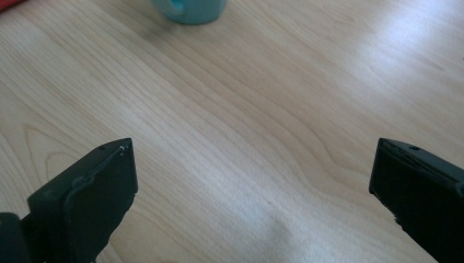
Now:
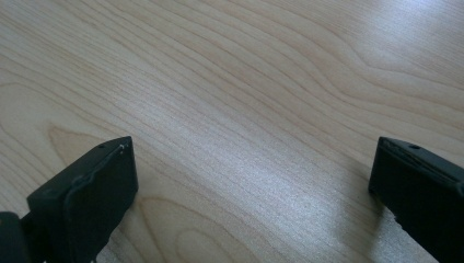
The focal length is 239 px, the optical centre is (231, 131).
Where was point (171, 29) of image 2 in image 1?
[188, 114]
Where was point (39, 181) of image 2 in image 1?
hidden
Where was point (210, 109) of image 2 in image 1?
[215, 191]
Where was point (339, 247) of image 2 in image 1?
out of view
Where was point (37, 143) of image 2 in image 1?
hidden
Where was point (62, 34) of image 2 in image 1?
[101, 110]
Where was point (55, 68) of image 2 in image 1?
[95, 141]
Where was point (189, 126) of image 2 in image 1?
[199, 204]
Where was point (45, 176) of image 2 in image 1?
hidden
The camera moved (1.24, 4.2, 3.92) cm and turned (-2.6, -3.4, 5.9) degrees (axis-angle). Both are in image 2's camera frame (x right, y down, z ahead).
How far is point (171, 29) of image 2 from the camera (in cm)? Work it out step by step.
Match in image 1: (188, 114)
Lens distortion: small
Corrected for the turn = (188, 114) rotated by (2.6, 3.4, -5.9) degrees = (200, 107)
Parallax in y = 107 - 29 = 78 px
Pixels from centre = 107 - 131 = -24 px
Depth = (focal length * move down - pixels from centre * move ahead) / parallax = (239 * 4.2 - (-24) * 3.92) / 78 = (1003.8 - (-94.08)) / 78 = 1097.88 / 78 = 14.1 cm
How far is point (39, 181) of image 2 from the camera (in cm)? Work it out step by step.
Match in image 1: hidden, so can't triangulate
Depth ≈ 9.8 cm
